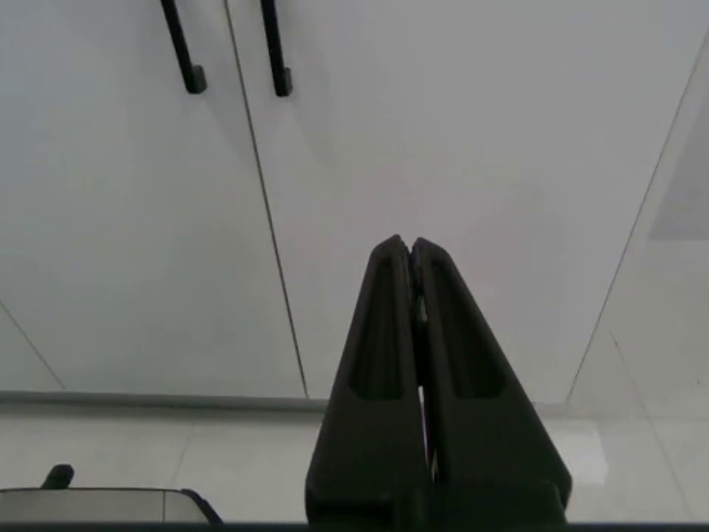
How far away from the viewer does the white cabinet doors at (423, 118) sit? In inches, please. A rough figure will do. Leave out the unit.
17
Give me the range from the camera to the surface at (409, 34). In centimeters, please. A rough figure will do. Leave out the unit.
38
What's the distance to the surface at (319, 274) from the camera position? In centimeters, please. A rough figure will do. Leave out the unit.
55
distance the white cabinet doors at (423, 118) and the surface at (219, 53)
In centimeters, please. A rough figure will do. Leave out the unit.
18
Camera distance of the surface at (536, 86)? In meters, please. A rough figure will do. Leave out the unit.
0.40
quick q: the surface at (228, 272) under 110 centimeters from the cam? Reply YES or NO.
YES
